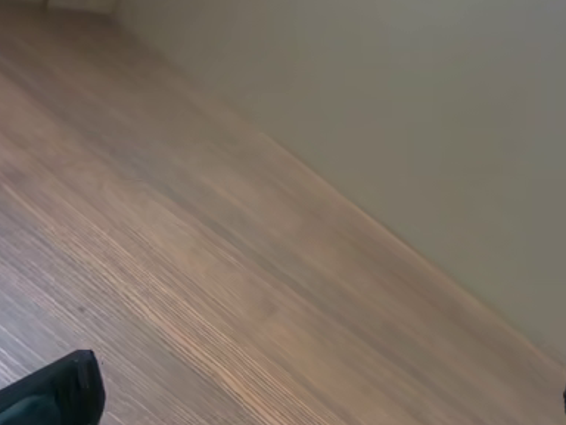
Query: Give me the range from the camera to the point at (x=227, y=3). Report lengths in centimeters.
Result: 65 centimeters
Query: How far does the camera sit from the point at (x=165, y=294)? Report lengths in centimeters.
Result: 35 centimeters
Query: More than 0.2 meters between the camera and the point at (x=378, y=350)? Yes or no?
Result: Yes
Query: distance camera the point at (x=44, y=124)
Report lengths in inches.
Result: 17 inches
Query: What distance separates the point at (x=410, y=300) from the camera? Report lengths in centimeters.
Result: 52 centimeters
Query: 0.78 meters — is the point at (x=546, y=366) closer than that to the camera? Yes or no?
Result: Yes
